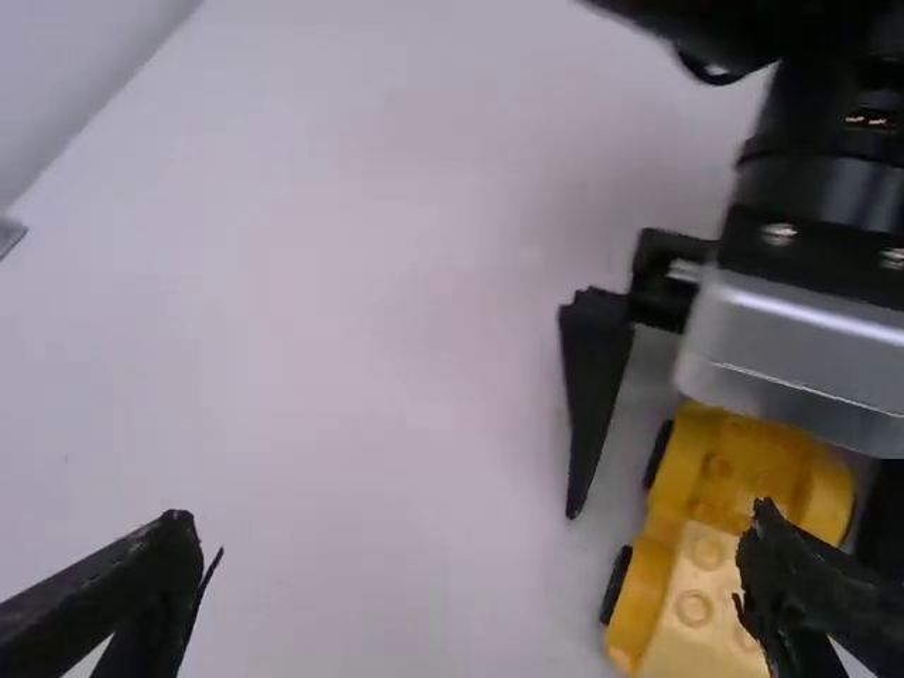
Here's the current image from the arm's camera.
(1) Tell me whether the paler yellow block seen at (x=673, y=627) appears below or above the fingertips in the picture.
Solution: In the picture, the paler yellow block seen at (x=673, y=627) is below the fingertips.
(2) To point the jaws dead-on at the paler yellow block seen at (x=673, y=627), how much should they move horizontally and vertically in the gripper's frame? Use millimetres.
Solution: The gripper should go 58 millimetres right and 66 millimetres down.
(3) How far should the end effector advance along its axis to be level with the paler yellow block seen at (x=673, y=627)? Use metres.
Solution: Something like 0.033 metres.
